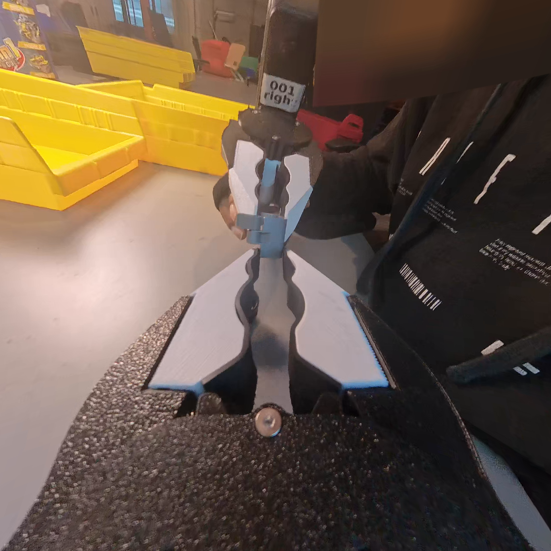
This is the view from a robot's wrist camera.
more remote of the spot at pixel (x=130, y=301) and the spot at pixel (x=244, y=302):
The spot at pixel (x=130, y=301).
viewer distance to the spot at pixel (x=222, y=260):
28 centimetres.
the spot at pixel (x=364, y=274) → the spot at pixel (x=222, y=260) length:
18 centimetres.
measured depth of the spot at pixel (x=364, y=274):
30 centimetres.
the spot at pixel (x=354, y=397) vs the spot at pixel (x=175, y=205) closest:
The spot at pixel (x=354, y=397).
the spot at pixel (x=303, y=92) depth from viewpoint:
22 centimetres.
